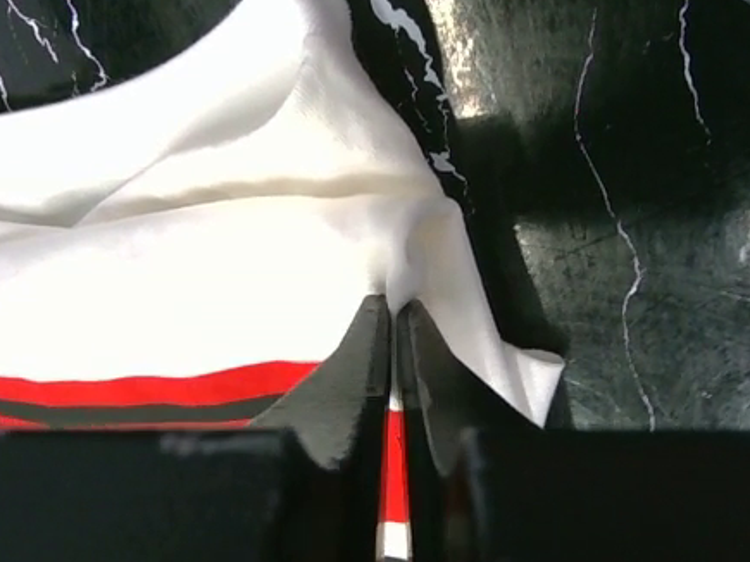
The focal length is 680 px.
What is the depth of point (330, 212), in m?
0.15
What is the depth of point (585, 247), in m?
0.15
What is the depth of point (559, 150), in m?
0.15
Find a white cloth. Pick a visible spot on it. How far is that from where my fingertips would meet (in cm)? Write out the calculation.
Where the fingertips would meet: at (393, 314), depth ≈ 14.9 cm
White cloth: at (190, 219), depth ≈ 17.2 cm
Ahead = object depth − fingertip depth = 17.2 − 14.9 = 2.3 cm
Right of the fingertips ≈ -5.2 cm
Down from the fingertips ≈ -2.1 cm
Straight-line distance = √(ahead² + right² + down²) = √(2.3² + (-5.2)² + (-2.1)²) = 6.1 cm
